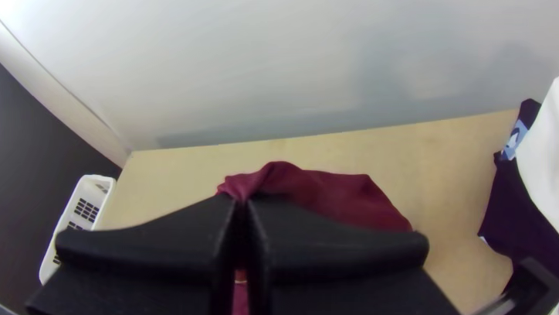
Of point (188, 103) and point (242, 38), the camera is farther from point (188, 103).
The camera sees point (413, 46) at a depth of 419 mm.
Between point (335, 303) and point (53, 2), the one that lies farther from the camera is point (53, 2).
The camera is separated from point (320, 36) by 458 mm.
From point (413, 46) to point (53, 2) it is 931 mm.
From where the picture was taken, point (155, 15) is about 479 mm away.
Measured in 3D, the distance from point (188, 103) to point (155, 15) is 305 mm.
